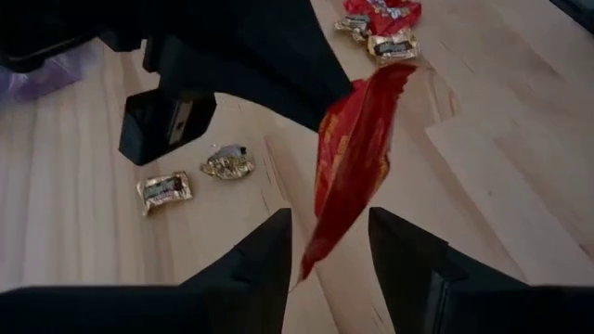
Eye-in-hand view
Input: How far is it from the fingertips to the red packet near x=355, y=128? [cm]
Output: 3.8
